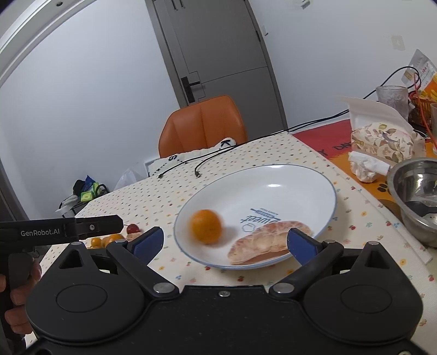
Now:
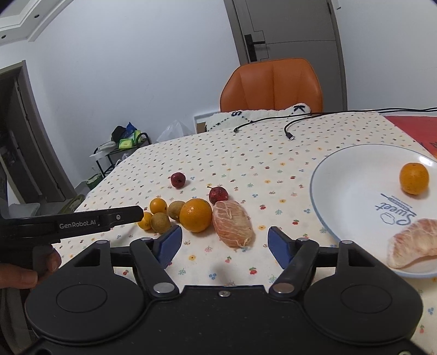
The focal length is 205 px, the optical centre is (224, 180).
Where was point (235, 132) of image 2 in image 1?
[159, 177]
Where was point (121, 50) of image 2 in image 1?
[73, 105]
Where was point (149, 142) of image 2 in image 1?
[108, 192]
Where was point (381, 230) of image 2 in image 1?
[238, 238]
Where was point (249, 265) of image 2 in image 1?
hidden
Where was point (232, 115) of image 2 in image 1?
[169, 159]
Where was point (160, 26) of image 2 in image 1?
[105, 78]
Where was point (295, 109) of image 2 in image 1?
[222, 144]
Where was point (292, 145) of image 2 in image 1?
[197, 182]
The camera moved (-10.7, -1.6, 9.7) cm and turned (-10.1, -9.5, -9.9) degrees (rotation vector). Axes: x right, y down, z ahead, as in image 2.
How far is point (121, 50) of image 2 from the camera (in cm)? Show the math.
Match in image 1: (73, 105)
Lens distortion: too large to triangulate
Estimated depth ≈ 145.2 cm
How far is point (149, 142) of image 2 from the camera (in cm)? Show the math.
Match in image 1: (108, 192)
Lens distortion: too large to triangulate
Estimated depth ≈ 191.0 cm
